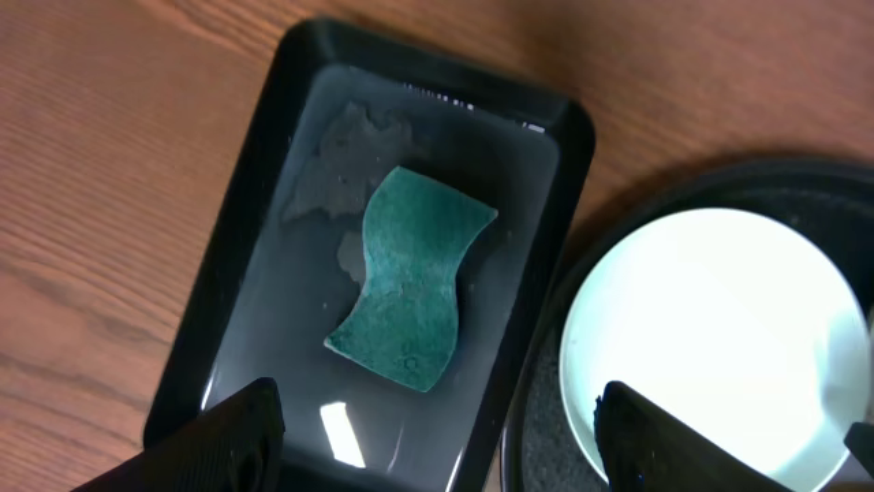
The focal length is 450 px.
Is my end effector aligned on the sponge at (407, 279) inside 30 mm? (yes/no)
no
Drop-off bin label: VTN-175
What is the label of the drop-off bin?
The drop-off bin label is VTN-175.
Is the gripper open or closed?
The gripper is open.
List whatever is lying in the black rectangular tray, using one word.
Sponge
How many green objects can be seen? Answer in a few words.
One green object
